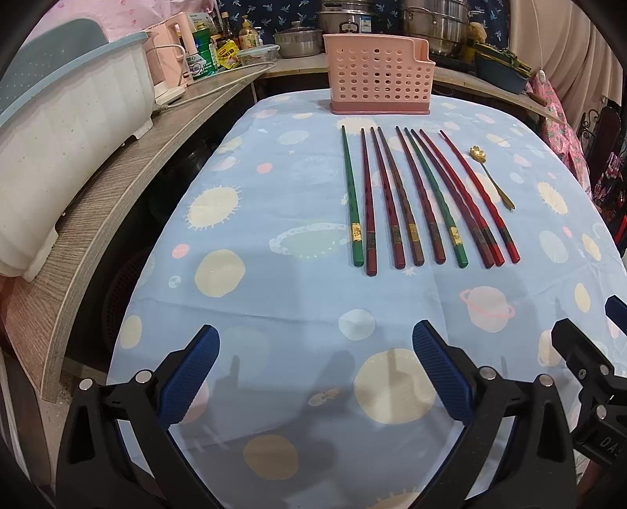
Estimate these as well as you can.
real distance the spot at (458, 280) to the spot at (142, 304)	279 mm
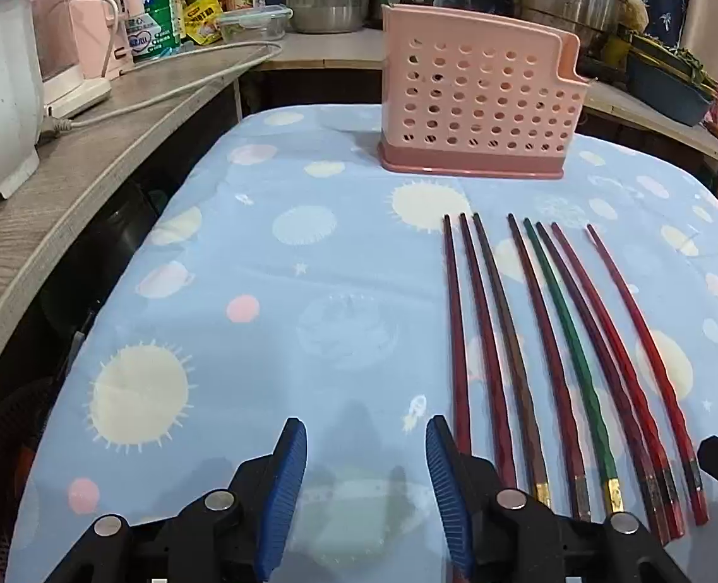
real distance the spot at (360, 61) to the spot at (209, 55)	224 mm
